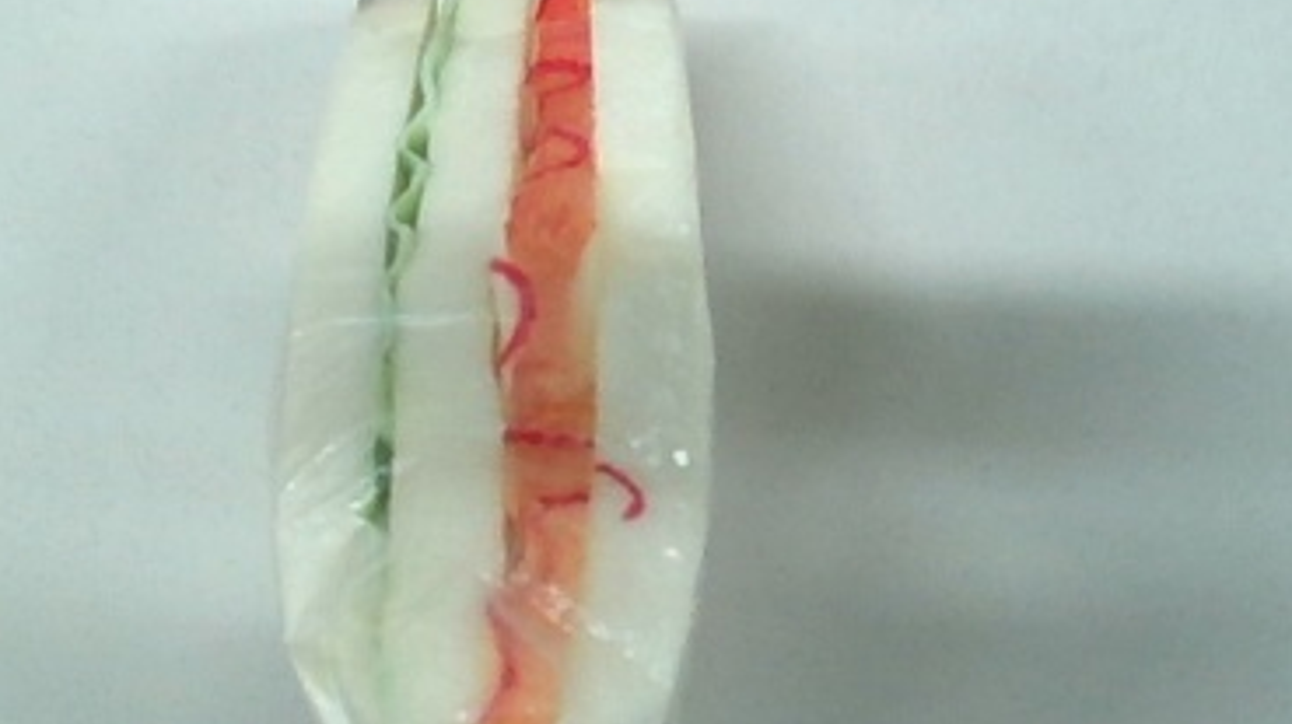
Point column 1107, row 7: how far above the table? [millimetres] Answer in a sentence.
Point column 1107, row 7 is 0 millimeters above the table.
